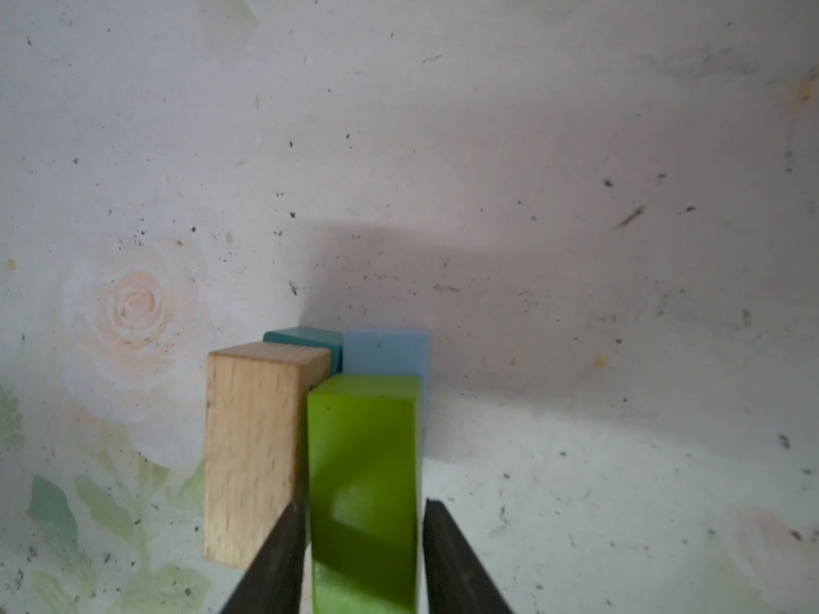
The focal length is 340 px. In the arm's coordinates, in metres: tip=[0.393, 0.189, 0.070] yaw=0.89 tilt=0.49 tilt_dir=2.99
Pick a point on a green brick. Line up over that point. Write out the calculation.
Green brick: at (364, 410)
Going straight down, the gripper lands at: (360, 520)
Offset right in the image ≈ 0.002 m
Offset up in the image ≈ 0.030 m
Image right, in the arm's axes = (cos(yaw), sin(yaw)) = (cos(0.89), sin(0.89)) = (0.629, 0.777)
Image up, in the arm's axes = (-sin(yaw), cos(yaw)) = (-0.777, 0.629)
Move = offset right * image right + offset up * image up = 0.002 * (0.629, 0.777) + 0.030 * (-0.777, 0.629) = (-0.022, 0.020) m
New position = tip + move = (0.393, 0.189) + (-0.022, 0.020) = (0.371, 0.209) m
Length of the move = sqrt((-0.022)^2 + 0.020^2) = 0.030 m
Already lined up (within 0.02 m)? 0.030 >= 0.02, so no
